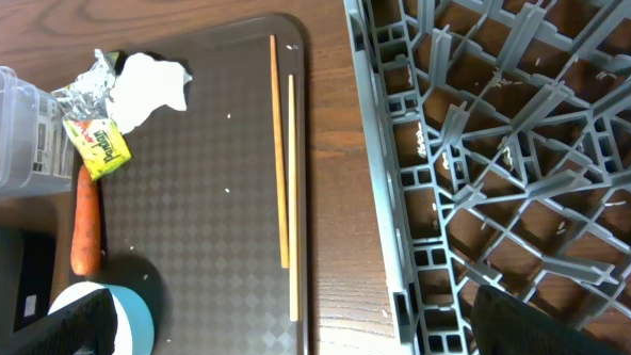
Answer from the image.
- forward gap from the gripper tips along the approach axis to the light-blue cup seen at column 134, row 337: 168 mm
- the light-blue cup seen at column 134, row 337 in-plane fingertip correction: left 156 mm; down 194 mm
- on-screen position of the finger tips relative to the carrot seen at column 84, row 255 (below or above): below
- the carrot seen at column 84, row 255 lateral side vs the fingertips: left
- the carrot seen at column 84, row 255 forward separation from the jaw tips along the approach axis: 246 mm
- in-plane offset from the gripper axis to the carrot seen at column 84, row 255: left 239 mm; down 155 mm
